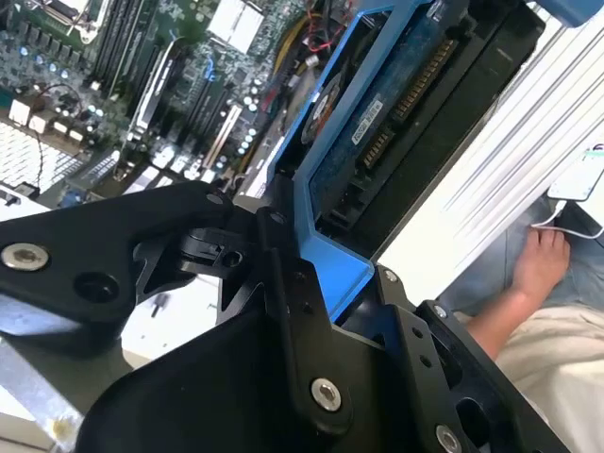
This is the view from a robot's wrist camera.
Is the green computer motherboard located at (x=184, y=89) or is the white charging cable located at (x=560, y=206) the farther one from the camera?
white charging cable
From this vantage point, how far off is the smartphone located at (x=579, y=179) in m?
0.601
